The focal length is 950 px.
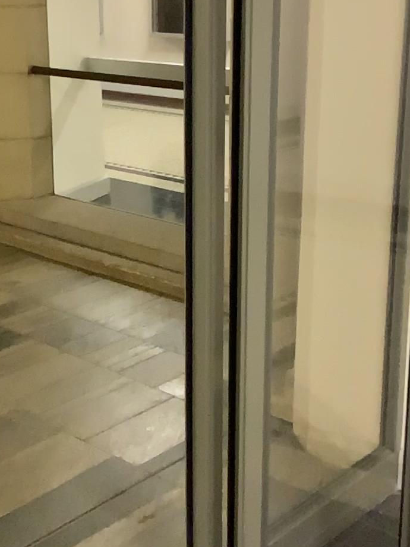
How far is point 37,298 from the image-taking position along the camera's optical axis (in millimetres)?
4456

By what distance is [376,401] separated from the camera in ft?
6.91

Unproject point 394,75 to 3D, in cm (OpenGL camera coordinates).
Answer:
(37, 38, -184)

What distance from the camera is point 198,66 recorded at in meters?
1.88

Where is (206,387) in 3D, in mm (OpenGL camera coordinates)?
(3, -246, -2068)

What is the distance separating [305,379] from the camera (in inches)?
81.7

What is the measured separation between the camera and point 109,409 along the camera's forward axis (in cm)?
341

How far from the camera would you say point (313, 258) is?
6.55 ft

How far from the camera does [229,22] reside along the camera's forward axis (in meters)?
1.82

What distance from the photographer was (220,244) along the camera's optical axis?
1.97 metres

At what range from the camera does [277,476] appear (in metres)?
2.16
